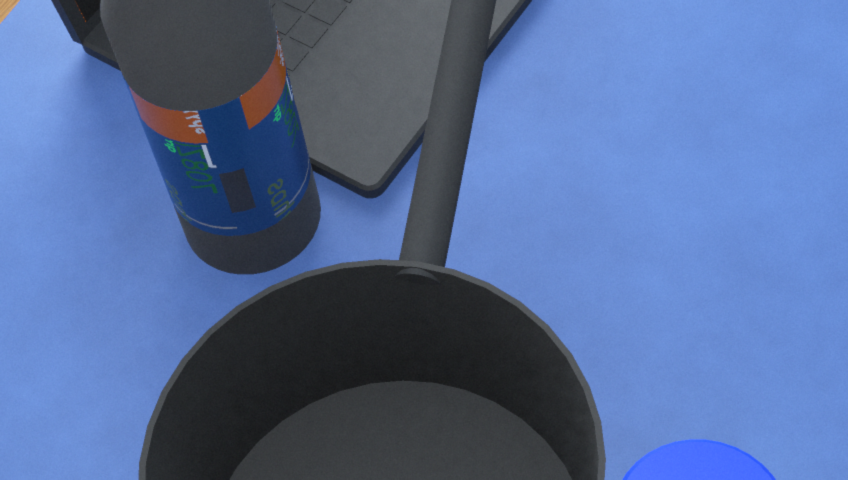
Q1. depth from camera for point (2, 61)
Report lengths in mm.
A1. 1004 millimetres

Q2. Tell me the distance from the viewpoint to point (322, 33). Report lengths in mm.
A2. 978 millimetres

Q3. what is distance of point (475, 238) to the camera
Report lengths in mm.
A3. 913 millimetres

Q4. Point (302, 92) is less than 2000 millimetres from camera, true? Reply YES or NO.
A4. YES

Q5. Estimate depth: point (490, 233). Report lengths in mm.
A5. 913 millimetres

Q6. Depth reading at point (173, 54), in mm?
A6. 752 millimetres

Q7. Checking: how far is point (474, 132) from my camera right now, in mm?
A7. 949 millimetres

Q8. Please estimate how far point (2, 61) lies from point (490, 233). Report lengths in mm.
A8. 316 millimetres

